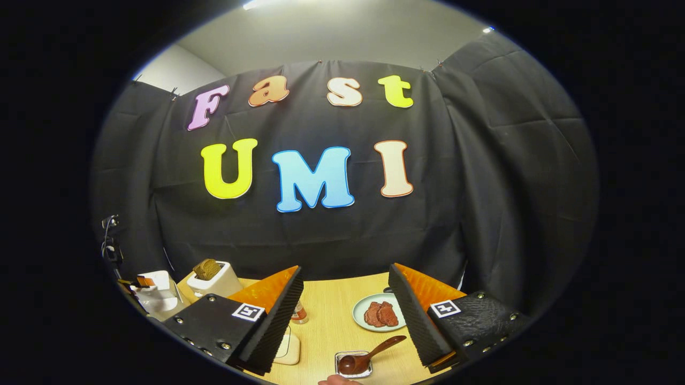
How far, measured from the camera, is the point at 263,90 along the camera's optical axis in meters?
0.689

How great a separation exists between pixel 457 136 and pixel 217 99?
1394 mm

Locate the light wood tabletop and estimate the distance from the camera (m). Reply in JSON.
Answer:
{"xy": [331, 320], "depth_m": 0.396}

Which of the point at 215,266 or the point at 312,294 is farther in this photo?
the point at 312,294

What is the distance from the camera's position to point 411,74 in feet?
2.650

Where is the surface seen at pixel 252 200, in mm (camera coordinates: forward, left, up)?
(706, 411, -26)

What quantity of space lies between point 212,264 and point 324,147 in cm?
72.0

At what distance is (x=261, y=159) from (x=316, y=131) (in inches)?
11.47

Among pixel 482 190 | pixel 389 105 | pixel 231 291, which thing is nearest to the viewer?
pixel 231 291

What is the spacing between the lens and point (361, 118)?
762 mm

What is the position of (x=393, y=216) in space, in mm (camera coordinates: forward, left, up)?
(765, -229, -107)

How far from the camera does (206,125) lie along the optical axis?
0.644 meters

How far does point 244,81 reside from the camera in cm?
67.0

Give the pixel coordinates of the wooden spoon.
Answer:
[366, 357]

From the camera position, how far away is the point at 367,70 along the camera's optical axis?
777 millimetres

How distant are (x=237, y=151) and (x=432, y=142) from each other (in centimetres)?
98.7

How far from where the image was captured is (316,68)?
0.730 m

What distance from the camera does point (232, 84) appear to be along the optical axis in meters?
0.650

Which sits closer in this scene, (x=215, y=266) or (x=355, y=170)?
(x=215, y=266)
